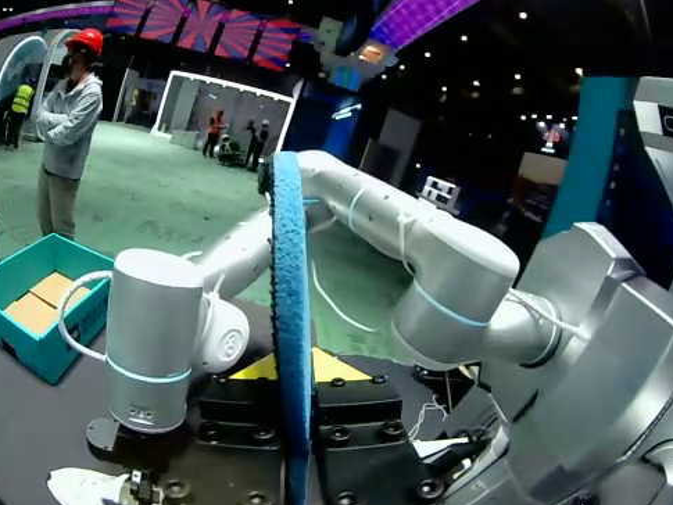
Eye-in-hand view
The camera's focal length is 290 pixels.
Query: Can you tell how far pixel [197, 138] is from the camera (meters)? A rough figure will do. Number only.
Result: 6.3
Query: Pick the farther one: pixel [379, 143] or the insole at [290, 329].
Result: pixel [379, 143]
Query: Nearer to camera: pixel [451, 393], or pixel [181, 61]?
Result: pixel [451, 393]
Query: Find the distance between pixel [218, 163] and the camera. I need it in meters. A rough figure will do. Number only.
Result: 6.5
